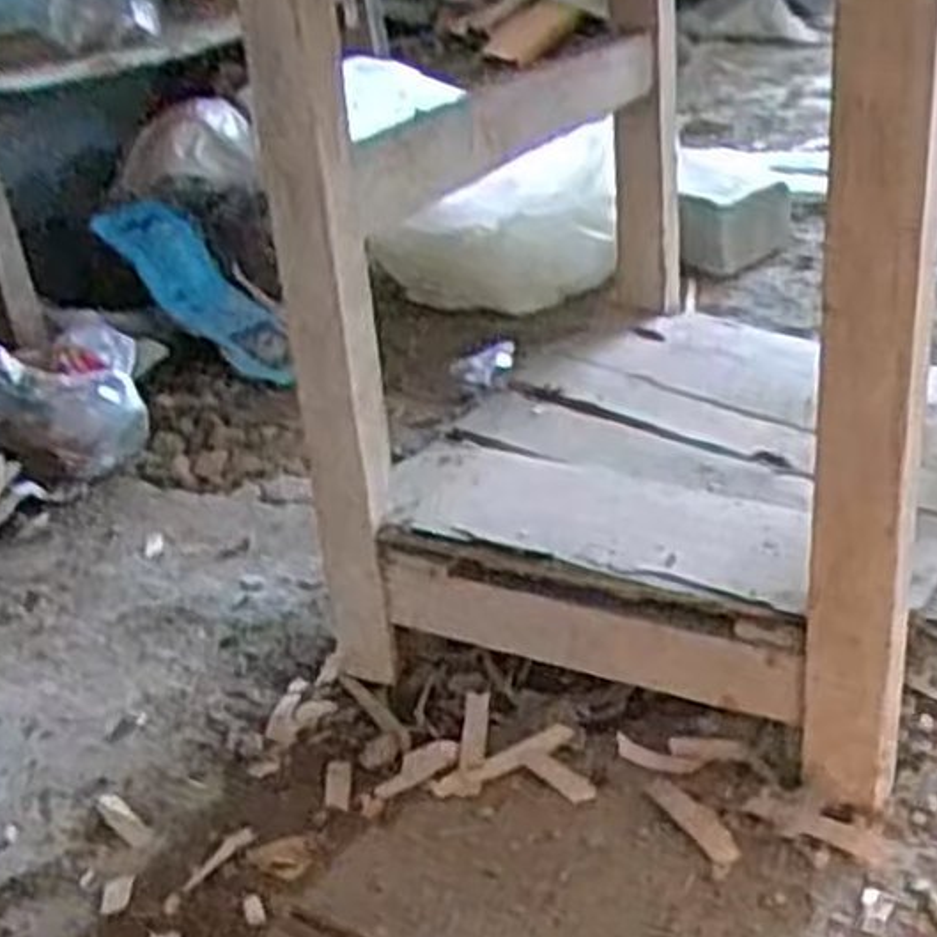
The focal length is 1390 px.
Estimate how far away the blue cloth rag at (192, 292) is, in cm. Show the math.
Edges: (117, 203), (287, 387)
Actual span ≈ 32.3 cm
Span in pixels = √((287 - 117)² + (387 - 203)²) = 251 px
Depth = focal length × actual span / span in pixels = 1390 × 32.3 / 251 = 178.9 cm
